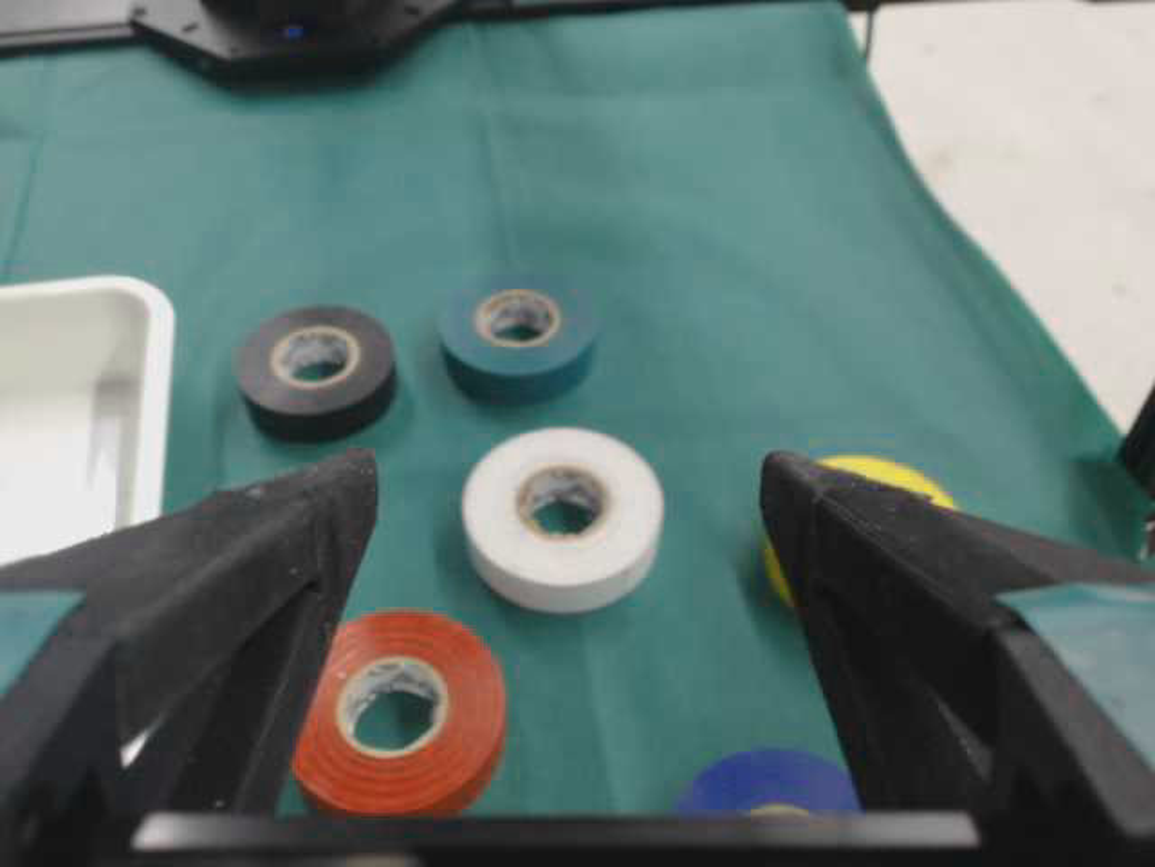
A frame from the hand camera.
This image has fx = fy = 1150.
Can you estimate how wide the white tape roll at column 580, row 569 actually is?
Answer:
roughly 0.074 m
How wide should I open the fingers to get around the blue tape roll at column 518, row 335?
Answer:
roughly 0.067 m
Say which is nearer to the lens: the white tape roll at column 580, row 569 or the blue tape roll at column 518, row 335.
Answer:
the white tape roll
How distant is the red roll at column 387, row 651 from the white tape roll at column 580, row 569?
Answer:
roughly 0.075 m
